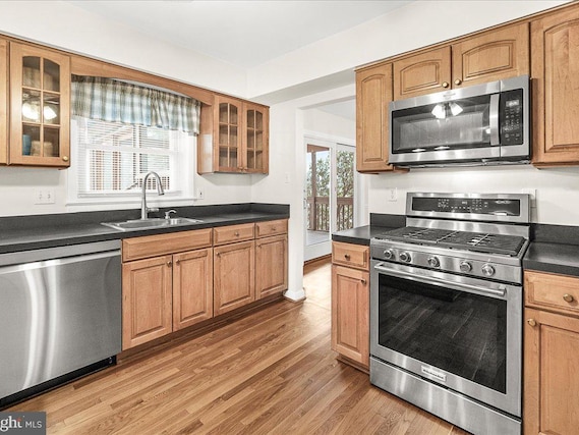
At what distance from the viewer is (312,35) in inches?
112

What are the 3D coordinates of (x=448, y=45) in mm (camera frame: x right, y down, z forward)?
(1063, -1151, 2196)

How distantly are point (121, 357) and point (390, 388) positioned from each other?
1.94m

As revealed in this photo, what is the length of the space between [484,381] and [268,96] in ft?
10.3

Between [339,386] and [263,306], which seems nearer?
[339,386]

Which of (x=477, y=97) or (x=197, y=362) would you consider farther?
(x=197, y=362)

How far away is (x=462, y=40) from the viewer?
2.13 meters

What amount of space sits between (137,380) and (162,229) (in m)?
1.06

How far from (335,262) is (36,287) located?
1.88 m

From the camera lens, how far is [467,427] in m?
1.74

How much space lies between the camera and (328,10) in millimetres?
2458

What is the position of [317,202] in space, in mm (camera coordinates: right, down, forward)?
(504, -268, 5837)

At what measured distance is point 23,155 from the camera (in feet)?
7.54

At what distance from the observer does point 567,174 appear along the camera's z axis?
1959 millimetres

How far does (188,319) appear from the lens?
9.45 ft

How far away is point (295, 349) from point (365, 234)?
3.56 ft

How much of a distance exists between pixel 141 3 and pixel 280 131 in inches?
71.9

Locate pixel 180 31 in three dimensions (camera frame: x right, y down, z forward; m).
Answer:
(-0.91, -1.55, 2.82)

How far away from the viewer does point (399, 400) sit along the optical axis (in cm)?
201

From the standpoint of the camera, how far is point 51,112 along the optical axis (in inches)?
95.2

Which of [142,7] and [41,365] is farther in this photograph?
[142,7]

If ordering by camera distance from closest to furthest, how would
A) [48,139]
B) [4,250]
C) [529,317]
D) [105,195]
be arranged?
[529,317]
[4,250]
[48,139]
[105,195]

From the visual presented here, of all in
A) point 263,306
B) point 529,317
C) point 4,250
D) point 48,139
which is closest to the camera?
point 529,317
